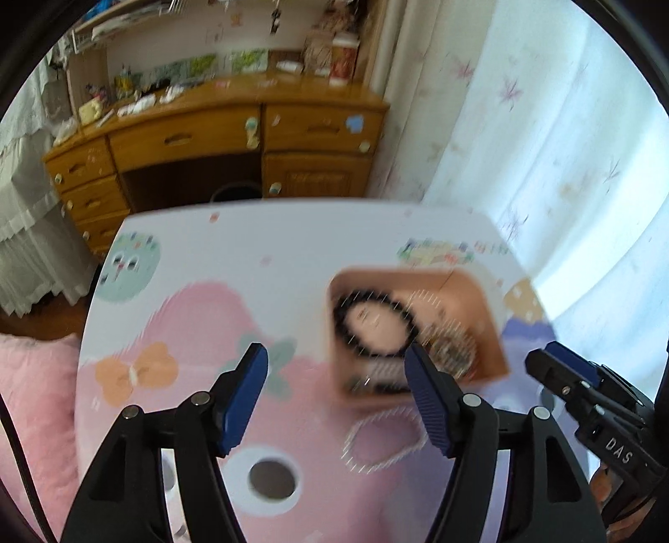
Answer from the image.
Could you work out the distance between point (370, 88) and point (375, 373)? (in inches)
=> approx 34.9 inches
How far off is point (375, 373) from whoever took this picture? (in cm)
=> The camera is 23.3 centimetres from point (375, 373).
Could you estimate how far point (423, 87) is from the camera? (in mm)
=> Roughly 443 millimetres.
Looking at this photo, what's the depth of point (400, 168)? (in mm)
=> Roughly 618 millimetres.
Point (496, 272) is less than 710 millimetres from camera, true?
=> yes
